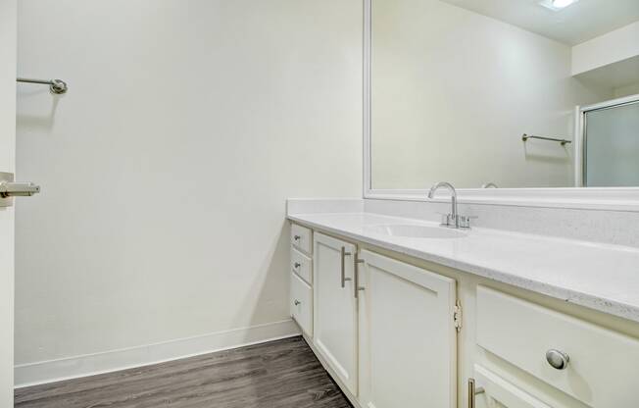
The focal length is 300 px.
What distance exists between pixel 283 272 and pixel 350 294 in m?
0.81

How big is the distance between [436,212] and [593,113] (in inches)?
27.2

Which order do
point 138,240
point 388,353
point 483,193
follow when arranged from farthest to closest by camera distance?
point 138,240 → point 483,193 → point 388,353

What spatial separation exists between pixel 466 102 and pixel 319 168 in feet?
2.99

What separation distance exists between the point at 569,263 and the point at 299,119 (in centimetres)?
155

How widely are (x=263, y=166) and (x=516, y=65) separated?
1328mm

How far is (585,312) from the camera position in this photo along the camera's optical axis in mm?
468

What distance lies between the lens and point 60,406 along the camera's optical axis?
1255mm

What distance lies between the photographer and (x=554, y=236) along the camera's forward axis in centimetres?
96

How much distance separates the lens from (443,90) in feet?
5.27

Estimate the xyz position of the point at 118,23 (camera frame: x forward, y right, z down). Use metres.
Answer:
(1.48, -1.01, -0.91)

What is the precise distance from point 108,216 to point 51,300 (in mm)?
459

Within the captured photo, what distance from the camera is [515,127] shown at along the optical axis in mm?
1181

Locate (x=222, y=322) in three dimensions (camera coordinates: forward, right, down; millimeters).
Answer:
(1729, -564, 690)

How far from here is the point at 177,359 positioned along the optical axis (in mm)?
1621

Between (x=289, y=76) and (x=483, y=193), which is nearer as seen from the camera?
(x=483, y=193)

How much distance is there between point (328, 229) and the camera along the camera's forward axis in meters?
1.30

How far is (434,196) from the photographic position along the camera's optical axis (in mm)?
1549

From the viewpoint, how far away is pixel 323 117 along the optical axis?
76.7 inches

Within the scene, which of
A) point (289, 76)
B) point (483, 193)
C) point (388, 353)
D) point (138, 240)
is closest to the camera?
point (388, 353)

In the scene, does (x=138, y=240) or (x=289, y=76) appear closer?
(x=138, y=240)

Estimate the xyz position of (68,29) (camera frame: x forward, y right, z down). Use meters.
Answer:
(1.40, -1.19, -0.82)

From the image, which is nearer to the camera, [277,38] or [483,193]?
[483,193]
